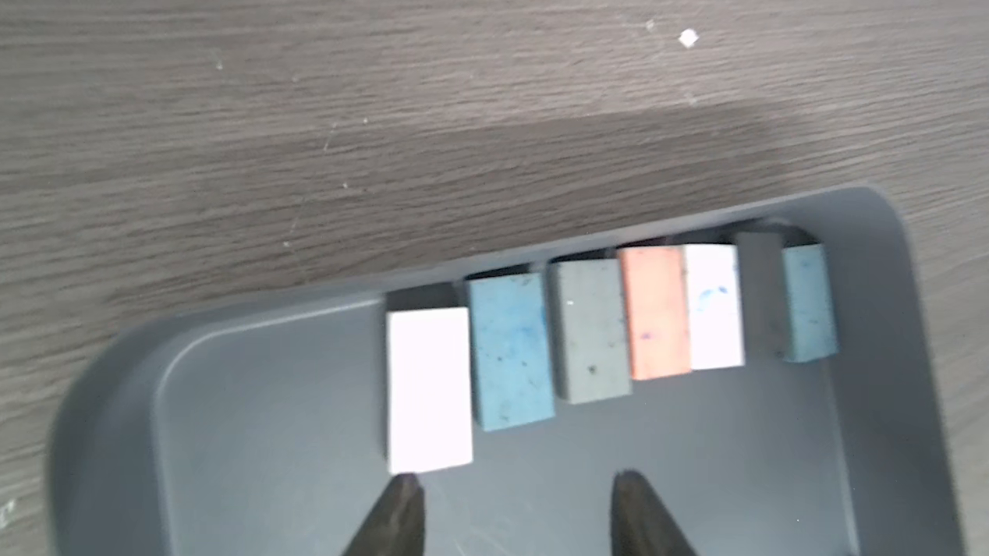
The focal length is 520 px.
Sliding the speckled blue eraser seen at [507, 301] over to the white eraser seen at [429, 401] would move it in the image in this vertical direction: down.
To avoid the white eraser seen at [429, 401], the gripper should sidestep right.
